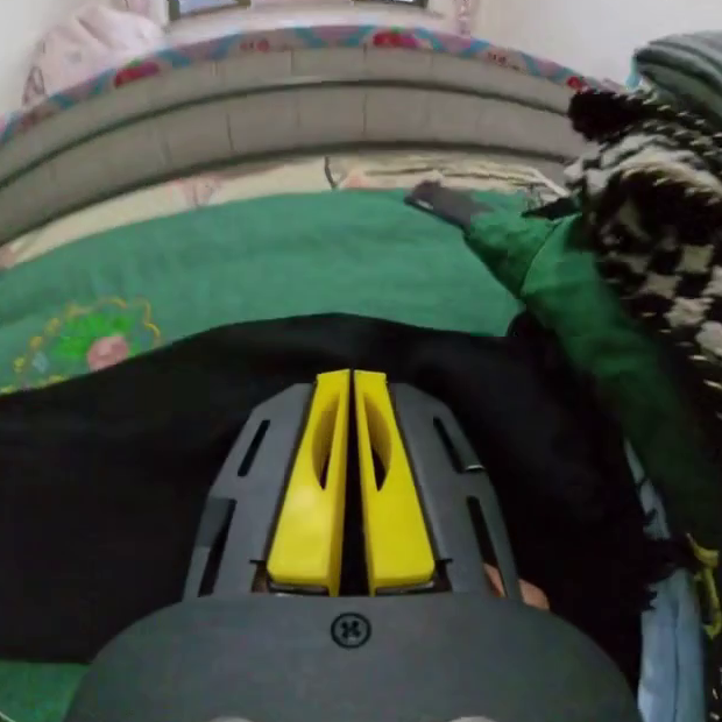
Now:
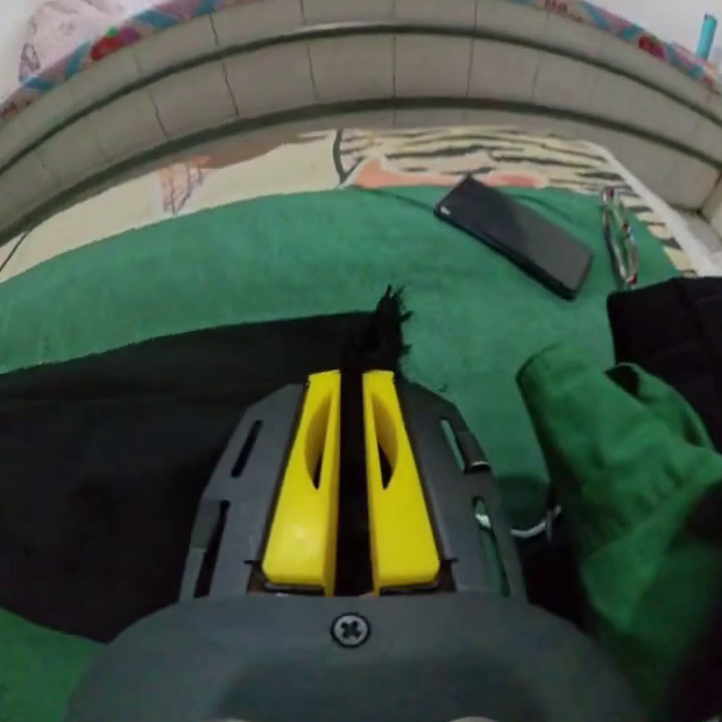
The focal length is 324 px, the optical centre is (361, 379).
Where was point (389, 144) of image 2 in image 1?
[365, 166]
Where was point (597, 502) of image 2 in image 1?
[518, 256]
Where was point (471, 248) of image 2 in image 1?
[431, 221]
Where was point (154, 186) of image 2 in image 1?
[175, 192]
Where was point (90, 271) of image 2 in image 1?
[128, 240]
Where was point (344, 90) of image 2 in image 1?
[322, 133]
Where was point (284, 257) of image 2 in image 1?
[300, 225]
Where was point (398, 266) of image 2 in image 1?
[382, 229]
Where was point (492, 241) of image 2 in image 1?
[445, 216]
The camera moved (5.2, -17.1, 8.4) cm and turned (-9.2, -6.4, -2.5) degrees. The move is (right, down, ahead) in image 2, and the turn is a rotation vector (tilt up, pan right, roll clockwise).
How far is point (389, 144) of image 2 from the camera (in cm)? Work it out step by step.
In image 1: (365, 166)
Lens distortion: too large to triangulate
Depth ≈ 44.9 cm
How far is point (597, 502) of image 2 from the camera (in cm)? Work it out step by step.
In image 1: (518, 256)
Lens distortion: too large to triangulate
Depth ≈ 10.5 cm
